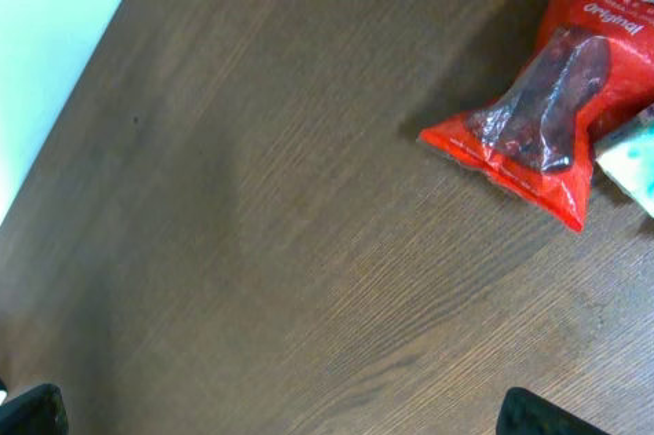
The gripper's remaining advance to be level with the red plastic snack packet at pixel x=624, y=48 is 7.0in.
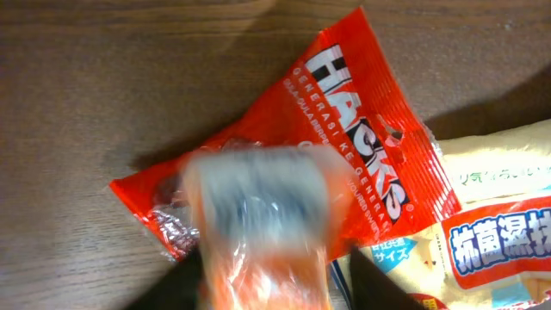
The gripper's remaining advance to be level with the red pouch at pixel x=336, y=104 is 2.1in.
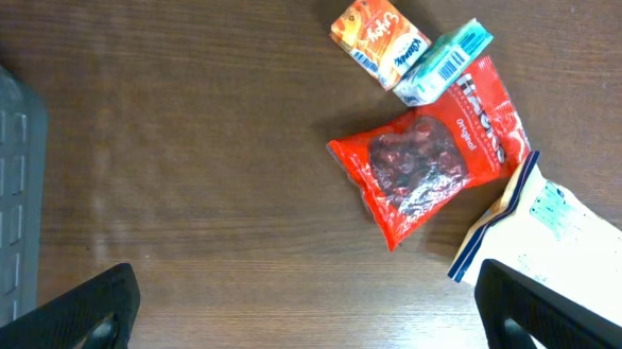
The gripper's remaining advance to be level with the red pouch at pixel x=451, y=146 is 7.9in.
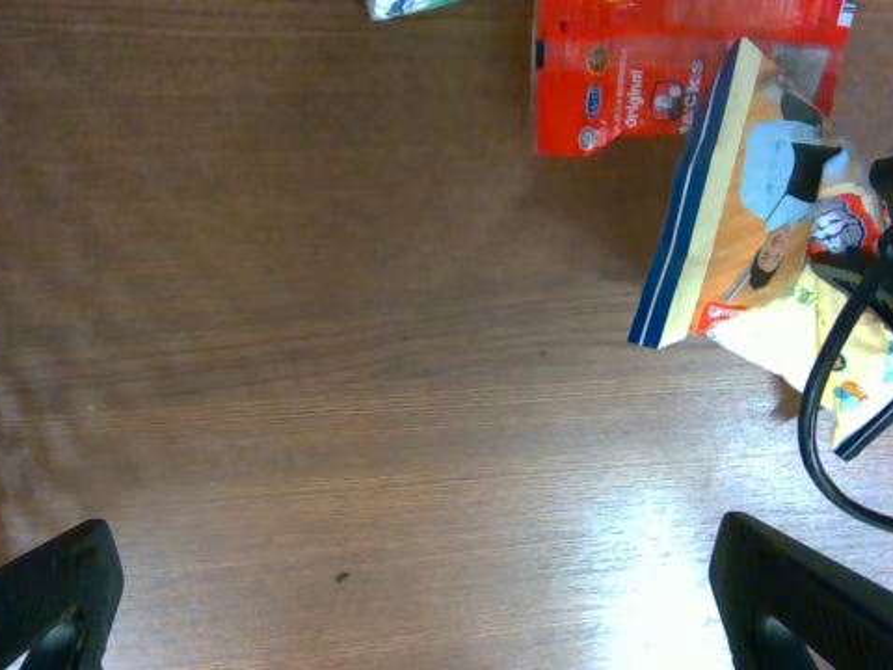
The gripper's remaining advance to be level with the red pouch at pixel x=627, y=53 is 8.9in.
